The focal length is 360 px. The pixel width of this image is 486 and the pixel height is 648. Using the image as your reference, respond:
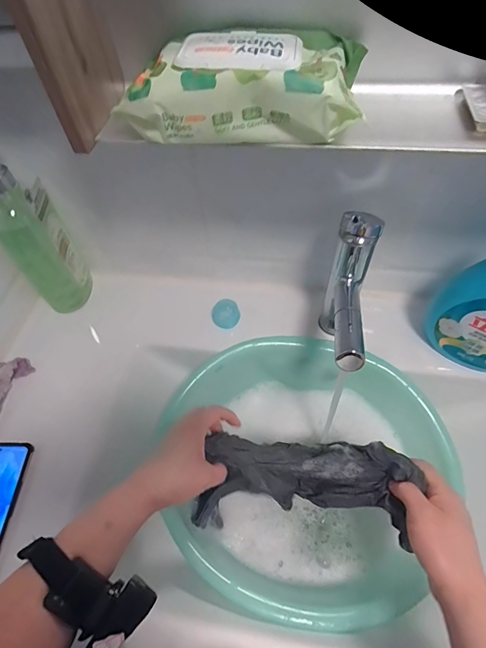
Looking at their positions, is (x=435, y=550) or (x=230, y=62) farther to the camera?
(x=435, y=550)

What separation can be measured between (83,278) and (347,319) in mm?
439

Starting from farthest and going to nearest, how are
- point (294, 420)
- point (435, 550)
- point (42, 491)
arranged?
point (294, 420)
point (42, 491)
point (435, 550)

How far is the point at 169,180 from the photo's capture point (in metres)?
0.542

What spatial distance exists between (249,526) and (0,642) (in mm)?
305

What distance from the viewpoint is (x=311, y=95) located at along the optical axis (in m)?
0.256

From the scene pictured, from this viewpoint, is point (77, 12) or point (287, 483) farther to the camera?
point (287, 483)

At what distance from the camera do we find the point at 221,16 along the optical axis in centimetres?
35.2

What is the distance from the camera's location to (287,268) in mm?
590

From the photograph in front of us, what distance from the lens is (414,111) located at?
32.5 cm

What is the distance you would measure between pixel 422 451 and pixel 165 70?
561 mm

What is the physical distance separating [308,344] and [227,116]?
0.332 metres

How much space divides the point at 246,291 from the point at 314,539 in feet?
1.279

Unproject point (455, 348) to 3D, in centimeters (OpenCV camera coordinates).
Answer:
(29.4, 3.3, 50.2)

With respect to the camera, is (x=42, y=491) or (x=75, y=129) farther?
(x=42, y=491)

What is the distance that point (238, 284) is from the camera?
0.637m

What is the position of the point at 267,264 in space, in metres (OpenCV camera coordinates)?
(0.040, -0.099, 0.599)

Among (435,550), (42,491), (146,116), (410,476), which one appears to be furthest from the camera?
(42,491)

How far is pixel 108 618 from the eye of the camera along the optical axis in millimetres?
295

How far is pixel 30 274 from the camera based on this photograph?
0.557m

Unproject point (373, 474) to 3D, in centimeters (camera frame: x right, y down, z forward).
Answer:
(14.3, 16.4, 39.5)

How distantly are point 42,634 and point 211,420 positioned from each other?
0.711 feet

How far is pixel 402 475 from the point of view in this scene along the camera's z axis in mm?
375
